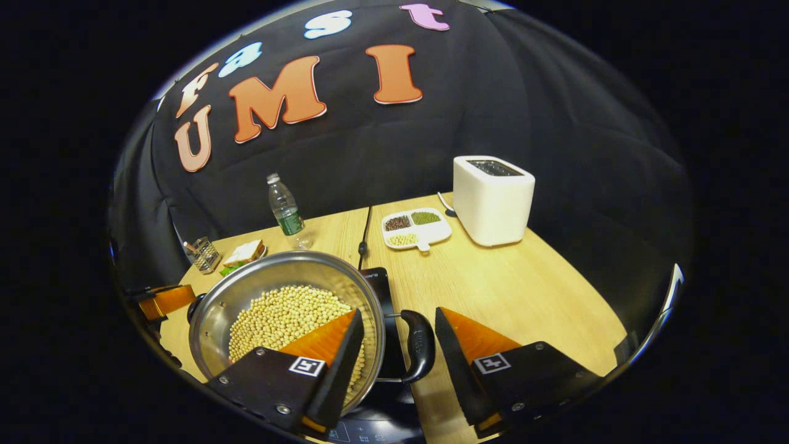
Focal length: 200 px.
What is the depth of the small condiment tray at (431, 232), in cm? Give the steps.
Real size ≈ 15.1 cm
Edge pixels: (383, 237), (448, 224)
Apparent size = √((448 - 383)² + (237 - 224)²) = 66 px
Depth = focal length × real size / apparent size = 200 × 15.1 / 66 = 45.8 cm
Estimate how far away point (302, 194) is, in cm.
65.7
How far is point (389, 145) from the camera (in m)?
0.599
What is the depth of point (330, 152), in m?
0.586
